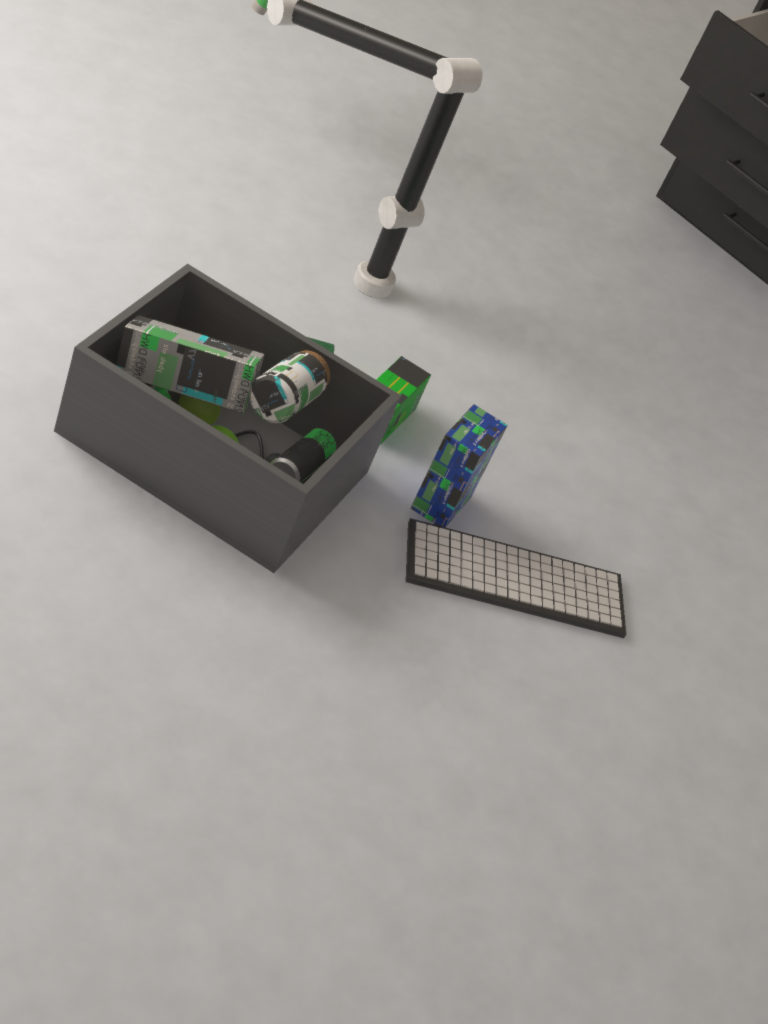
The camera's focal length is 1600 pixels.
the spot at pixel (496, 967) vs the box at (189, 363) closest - the spot at pixel (496, 967)
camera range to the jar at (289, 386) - 2.3 meters
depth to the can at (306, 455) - 2.4 meters
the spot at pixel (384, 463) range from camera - 2.6 meters
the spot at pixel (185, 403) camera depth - 2.4 meters
